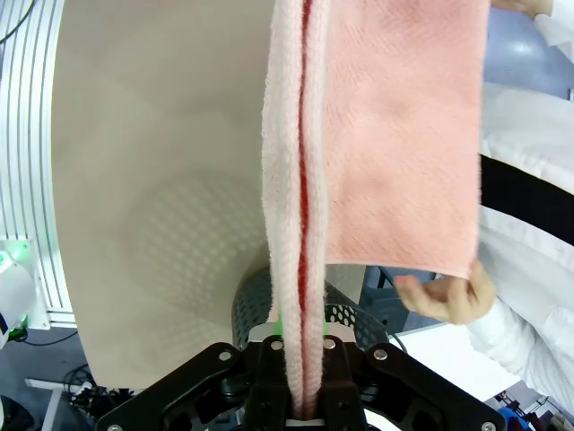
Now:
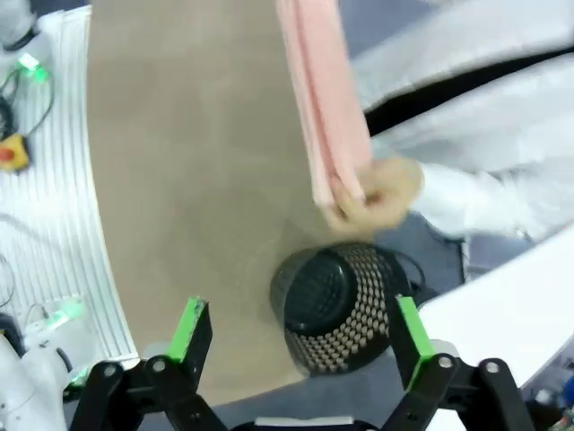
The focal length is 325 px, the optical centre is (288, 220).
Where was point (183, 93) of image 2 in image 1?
[185, 31]
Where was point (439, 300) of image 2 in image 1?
[406, 332]
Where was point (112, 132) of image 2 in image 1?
[82, 66]
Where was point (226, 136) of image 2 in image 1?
[226, 103]
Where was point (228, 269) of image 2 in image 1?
[190, 264]
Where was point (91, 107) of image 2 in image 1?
[64, 27]
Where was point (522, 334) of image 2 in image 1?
[469, 373]
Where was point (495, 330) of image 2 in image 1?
[446, 367]
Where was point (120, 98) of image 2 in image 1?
[102, 21]
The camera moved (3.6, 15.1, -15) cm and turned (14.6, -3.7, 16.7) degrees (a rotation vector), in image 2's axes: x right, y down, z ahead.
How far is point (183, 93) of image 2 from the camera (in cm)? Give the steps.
Same point in image 1: (185, 31)
Lens distortion: too large to triangulate
Depth: about 64.5 cm
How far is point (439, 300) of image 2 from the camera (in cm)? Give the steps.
Same point in image 1: (406, 332)
Lens distortion: too large to triangulate
Depth: about 84.2 cm
